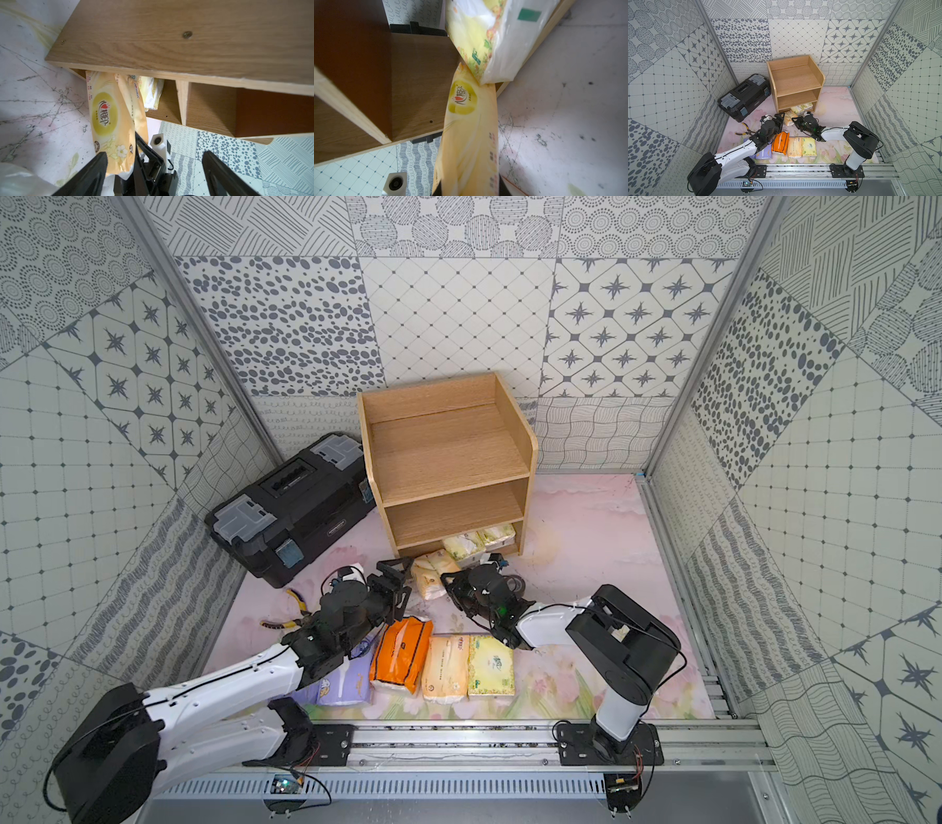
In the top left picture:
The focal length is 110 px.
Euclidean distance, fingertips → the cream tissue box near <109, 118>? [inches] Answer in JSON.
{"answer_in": 2.6}
